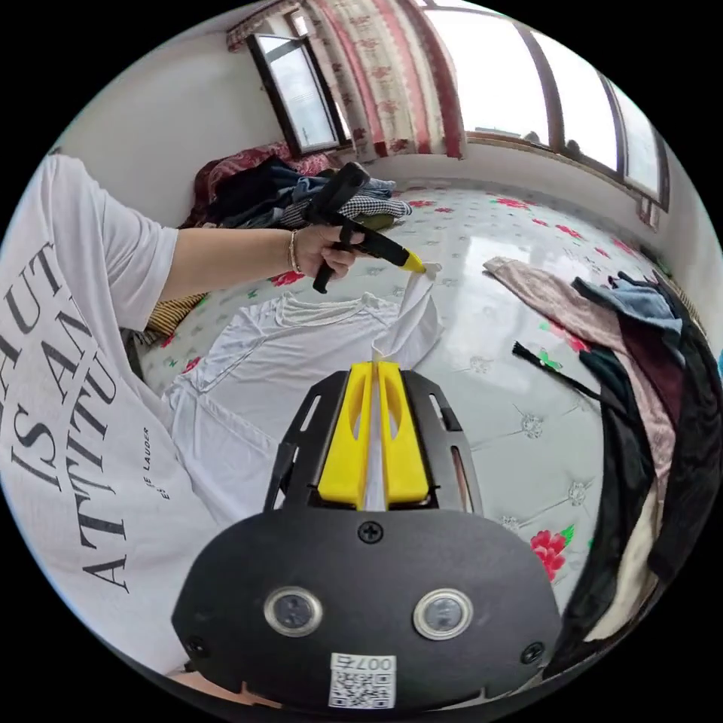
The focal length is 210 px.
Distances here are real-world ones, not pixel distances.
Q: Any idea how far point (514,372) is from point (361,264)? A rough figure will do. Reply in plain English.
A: About 18 in apart.
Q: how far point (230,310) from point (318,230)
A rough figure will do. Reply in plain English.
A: roughly 18 in
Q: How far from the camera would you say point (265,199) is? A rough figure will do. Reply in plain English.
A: That's 24 in.
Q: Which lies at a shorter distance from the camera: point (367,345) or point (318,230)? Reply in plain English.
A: Point (318,230) sits closer.
